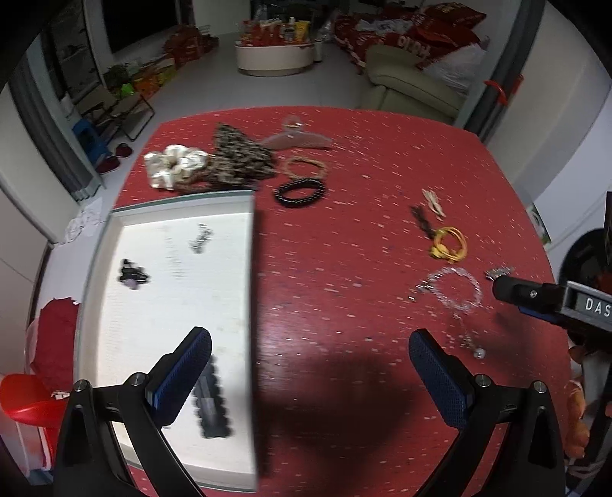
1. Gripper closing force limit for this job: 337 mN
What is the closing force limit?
337 mN
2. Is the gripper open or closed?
The gripper is open, with its two fingers spread apart.
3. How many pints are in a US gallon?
There are 8 US pints in one US gallon.
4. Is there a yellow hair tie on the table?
Yes, there is a yellow hair tie on the right side of the table.
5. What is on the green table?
The table is actually red, and it holds a white tray, hair ties and a beaded bracelet, among other things.
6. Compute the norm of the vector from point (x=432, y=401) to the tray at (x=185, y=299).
It comes to 27 centimetres.
